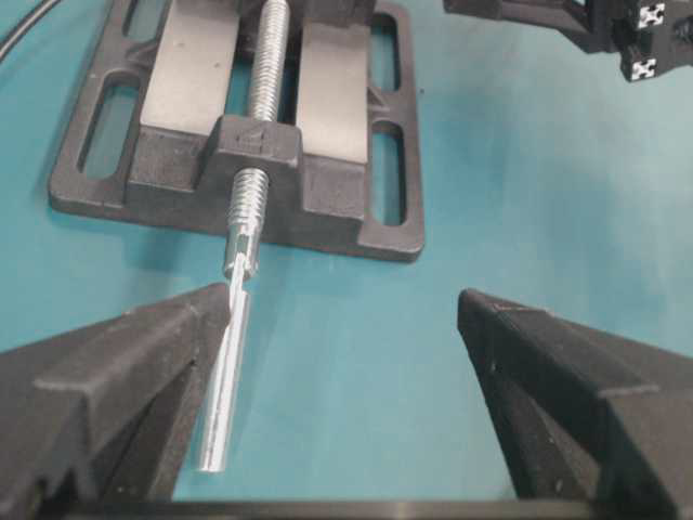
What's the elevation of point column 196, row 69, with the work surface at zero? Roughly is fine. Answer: 1 in
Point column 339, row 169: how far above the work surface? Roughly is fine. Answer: 1 in
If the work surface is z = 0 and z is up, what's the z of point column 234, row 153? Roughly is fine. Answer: 2 in
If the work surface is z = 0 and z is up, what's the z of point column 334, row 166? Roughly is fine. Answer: 1 in
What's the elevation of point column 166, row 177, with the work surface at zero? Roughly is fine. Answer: 1 in
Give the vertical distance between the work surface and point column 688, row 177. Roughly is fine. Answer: 0 in
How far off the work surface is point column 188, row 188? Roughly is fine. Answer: 1 in
